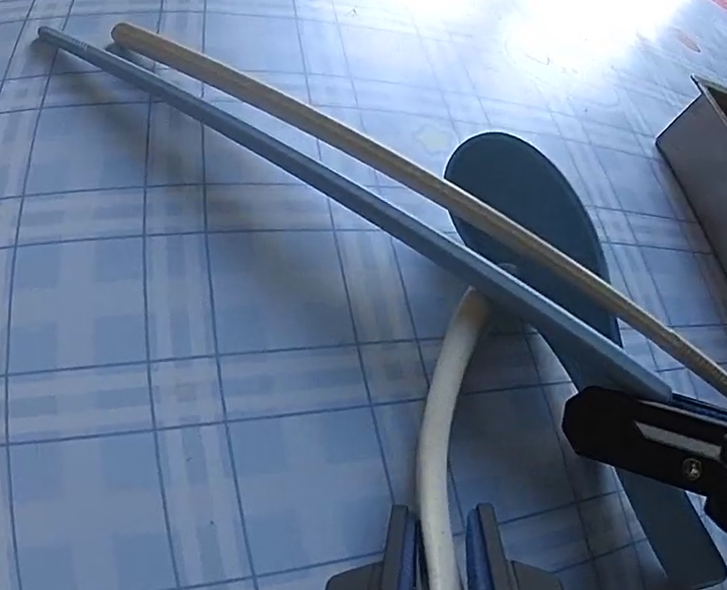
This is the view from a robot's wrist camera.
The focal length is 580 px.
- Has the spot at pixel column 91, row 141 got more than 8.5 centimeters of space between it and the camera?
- Yes.
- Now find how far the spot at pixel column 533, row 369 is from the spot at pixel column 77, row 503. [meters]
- 0.119 meters.
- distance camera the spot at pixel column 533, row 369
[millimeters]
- 152 millimeters.
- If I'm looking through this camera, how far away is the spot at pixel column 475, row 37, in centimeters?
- 23.0 centimeters.
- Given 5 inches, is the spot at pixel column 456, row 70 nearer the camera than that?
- No.
